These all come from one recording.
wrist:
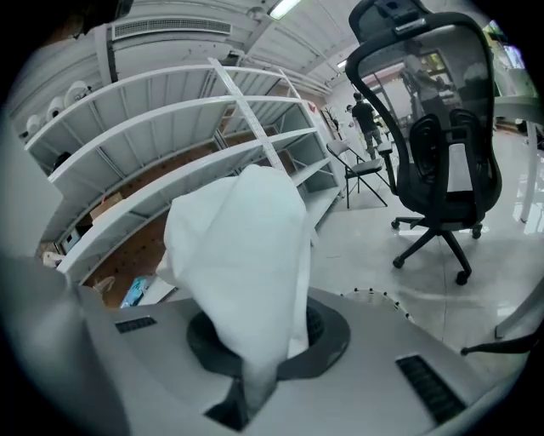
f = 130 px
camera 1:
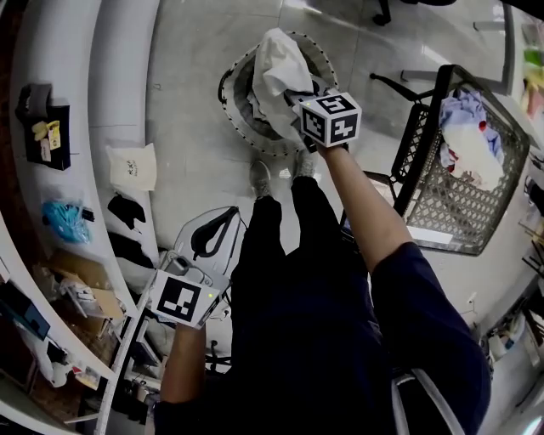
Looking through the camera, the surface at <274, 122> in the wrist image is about 1.65 m away.
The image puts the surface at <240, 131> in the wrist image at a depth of 1.39 m.
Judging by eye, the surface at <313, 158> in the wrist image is 1.72 m from the camera.
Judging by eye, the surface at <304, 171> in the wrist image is 1.44 m from the camera.
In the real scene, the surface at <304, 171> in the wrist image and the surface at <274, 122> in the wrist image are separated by 0.97 m, point to point.
